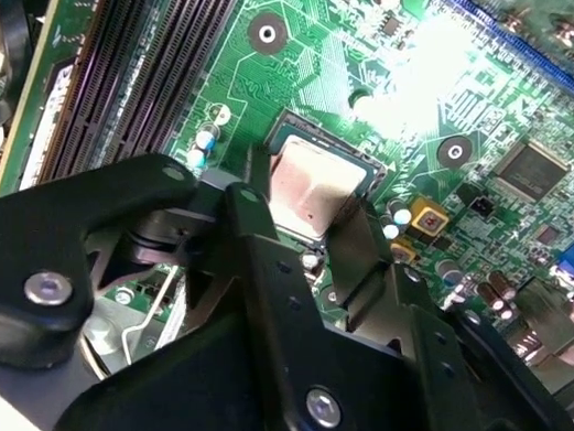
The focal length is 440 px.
* **the cpu near column 312, row 181 vs the spot at column 385, row 423 closest:** the spot at column 385, row 423
* **3D distance between the cpu near column 312, row 181 and the spot at column 141, row 82:** 6.4 centimetres
* **the spot at column 497, row 346 depth:** 11.3 centimetres
